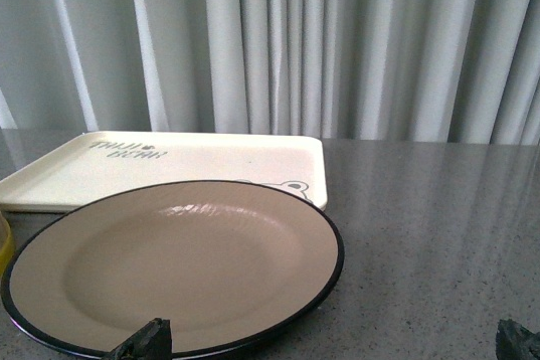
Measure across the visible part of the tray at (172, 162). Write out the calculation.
True size: about 38.9 cm
Edge pixels: (15, 172), (324, 169)
Size in pixels = sqrt((324 - 15)^2 + (172 - 169)^2) = 309 px
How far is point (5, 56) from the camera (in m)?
0.65
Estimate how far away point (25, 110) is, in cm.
70.1
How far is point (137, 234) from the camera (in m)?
0.34
